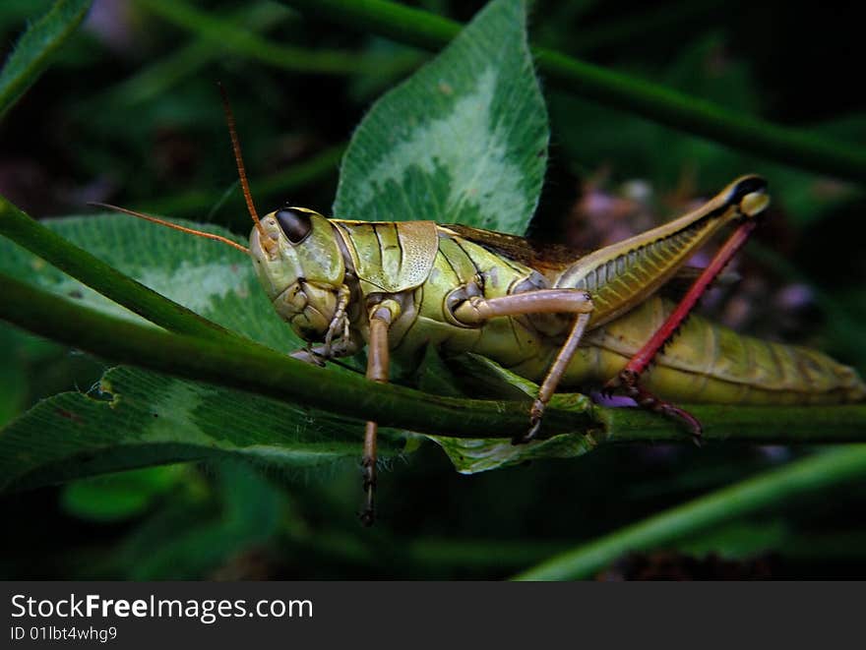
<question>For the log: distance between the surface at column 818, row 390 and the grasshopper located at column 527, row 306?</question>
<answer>2.2 cm</answer>
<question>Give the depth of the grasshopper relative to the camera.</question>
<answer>8.8 cm</answer>
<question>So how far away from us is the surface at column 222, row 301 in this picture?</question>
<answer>8.7 cm</answer>
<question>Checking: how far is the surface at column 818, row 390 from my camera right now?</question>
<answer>9.6 cm</answer>
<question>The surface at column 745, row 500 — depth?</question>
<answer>10.4 cm</answer>
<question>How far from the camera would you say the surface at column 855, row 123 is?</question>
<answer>13.0 cm</answer>
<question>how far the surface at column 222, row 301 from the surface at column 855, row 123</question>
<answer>6.8 cm</answer>
